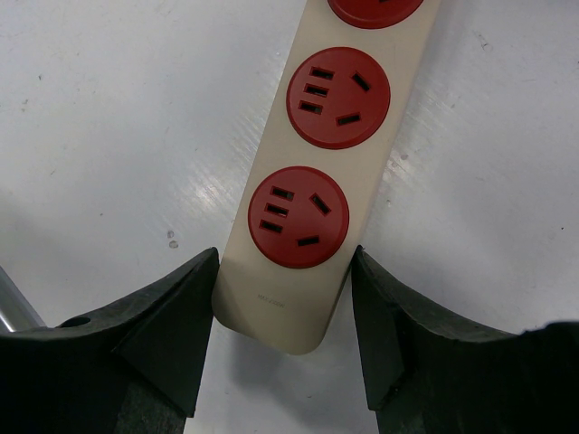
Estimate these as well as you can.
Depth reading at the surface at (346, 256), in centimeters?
Depth: 12 cm.
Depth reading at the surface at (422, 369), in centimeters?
Depth: 6 cm.
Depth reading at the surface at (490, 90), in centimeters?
Depth: 14 cm.
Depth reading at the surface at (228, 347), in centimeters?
Depth: 16 cm.
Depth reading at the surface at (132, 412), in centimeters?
Depth: 7 cm.
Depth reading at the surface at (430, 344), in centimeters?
Depth: 6 cm.
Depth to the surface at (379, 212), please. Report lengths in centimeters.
Looks like 15 cm.
